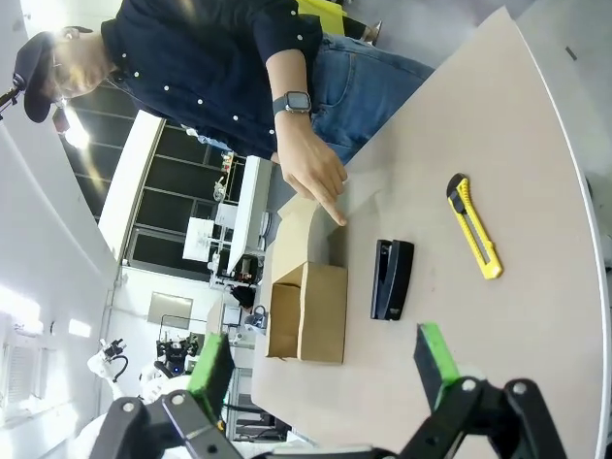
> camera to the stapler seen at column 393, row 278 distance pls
I'd say 46.7 cm.
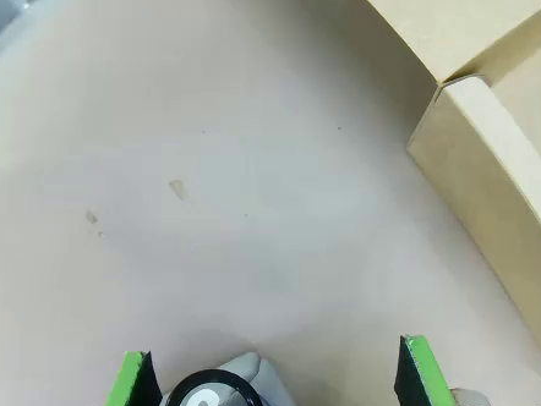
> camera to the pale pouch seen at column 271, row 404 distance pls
I'd say 17.9 cm.
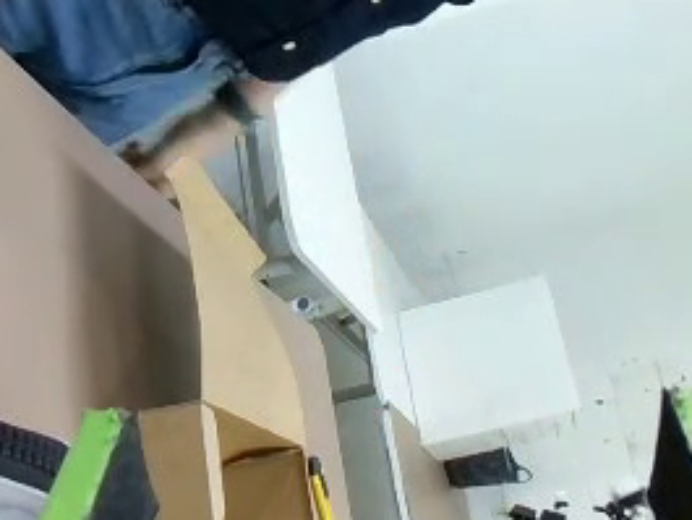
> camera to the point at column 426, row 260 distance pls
I'd say 357.6 cm.
